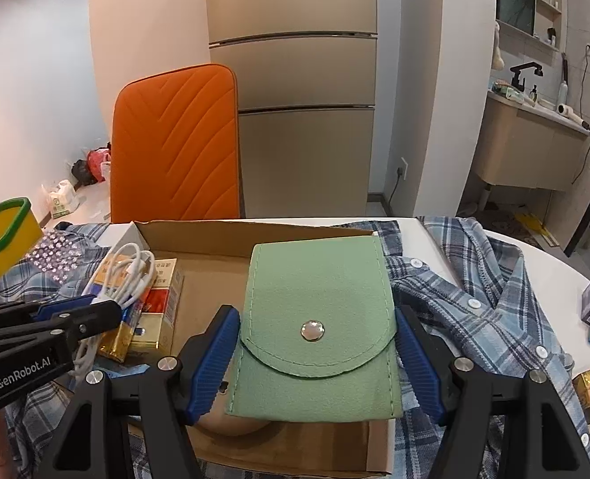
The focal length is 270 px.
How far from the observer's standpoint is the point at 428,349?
0.078 meters

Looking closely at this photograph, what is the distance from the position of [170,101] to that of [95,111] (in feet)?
9.513

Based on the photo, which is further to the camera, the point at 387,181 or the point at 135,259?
the point at 387,181

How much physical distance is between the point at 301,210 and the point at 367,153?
33.5 centimetres

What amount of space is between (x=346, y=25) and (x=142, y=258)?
811 mm

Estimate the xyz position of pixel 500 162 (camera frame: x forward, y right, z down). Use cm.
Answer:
(92.3, 90.2, -34.3)

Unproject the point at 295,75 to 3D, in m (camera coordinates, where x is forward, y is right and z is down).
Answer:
(0.724, -0.005, -0.498)

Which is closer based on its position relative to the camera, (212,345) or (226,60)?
(212,345)

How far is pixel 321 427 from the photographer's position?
0.472ft

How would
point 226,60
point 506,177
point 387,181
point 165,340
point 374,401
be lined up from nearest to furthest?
point 374,401 < point 165,340 < point 226,60 < point 506,177 < point 387,181

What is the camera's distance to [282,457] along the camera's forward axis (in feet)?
0.423

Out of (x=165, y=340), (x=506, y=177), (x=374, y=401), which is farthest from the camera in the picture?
(x=506, y=177)

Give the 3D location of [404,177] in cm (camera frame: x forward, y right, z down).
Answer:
(119.6, 51.6, -29.5)

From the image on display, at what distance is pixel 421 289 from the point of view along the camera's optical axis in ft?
0.662

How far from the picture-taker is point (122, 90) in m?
0.456

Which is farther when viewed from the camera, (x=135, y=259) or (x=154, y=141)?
(x=154, y=141)

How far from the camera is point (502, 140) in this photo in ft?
2.804

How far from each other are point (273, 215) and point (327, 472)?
3.247ft

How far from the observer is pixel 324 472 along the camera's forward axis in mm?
119

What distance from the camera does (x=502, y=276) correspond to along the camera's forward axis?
20.3 centimetres

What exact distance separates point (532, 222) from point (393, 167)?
116.3 cm

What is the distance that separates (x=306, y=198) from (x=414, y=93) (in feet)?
2.175

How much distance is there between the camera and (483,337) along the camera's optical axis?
0.147 m
